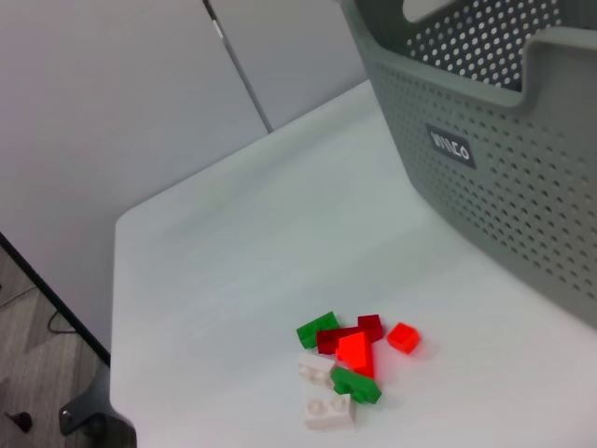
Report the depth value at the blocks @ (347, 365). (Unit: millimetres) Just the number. 386
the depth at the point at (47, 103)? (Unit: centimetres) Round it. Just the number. 72
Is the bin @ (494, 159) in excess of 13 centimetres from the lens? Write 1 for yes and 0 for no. 1
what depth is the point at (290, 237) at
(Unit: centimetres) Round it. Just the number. 56
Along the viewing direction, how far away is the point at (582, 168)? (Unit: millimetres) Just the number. 250
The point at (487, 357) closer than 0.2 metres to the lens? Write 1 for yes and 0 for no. 0
